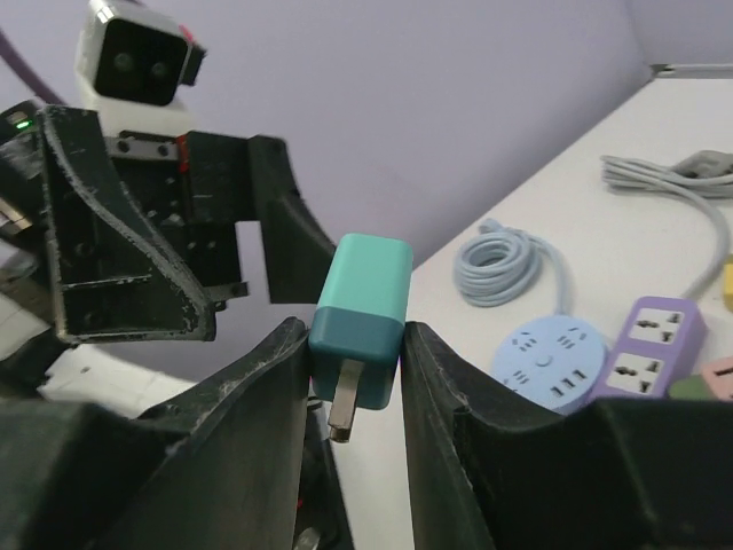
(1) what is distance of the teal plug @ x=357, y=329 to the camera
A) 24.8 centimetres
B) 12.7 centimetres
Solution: B)
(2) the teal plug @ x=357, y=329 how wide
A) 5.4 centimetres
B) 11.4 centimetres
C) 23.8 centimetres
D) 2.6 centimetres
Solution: D)
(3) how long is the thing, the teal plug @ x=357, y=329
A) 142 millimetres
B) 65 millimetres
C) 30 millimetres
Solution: B)
